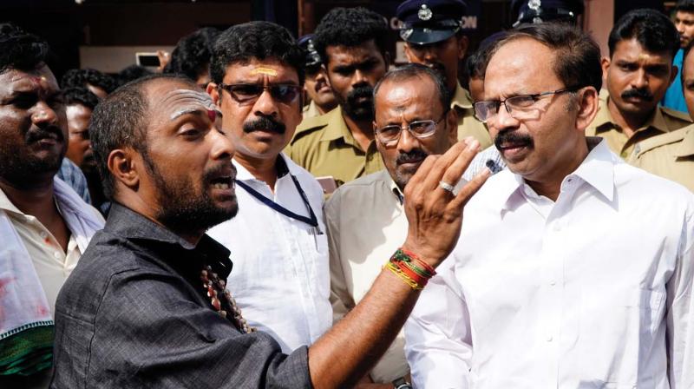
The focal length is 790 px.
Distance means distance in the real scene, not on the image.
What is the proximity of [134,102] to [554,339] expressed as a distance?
4.79 ft

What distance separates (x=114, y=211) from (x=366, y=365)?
2.87ft

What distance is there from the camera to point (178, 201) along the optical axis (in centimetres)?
228

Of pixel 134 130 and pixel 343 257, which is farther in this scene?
pixel 343 257

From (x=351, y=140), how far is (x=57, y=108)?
196 centimetres

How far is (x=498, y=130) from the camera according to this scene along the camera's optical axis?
2672 mm

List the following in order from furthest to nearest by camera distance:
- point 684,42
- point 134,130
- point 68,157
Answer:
point 684,42, point 68,157, point 134,130

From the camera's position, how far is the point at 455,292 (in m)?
2.73

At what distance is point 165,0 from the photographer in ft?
32.6

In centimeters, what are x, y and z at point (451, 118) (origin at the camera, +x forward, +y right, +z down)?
(382, 51, -37)

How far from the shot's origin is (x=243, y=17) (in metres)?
9.82

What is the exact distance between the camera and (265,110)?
3338mm

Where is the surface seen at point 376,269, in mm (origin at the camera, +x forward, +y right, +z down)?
(3398, 125, 323)

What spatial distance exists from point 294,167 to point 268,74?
0.43m

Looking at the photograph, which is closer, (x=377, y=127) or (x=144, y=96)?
(x=144, y=96)

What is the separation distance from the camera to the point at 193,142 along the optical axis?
2.33 meters

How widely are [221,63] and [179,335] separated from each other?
185cm

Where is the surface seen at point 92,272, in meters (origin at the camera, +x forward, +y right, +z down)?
(2.00, -0.65, 0.20)

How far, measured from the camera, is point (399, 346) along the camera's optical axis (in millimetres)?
3363

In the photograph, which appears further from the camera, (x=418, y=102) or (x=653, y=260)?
(x=418, y=102)

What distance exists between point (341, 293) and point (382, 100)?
0.91m

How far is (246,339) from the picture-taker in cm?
193

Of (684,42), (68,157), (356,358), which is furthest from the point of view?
(684,42)
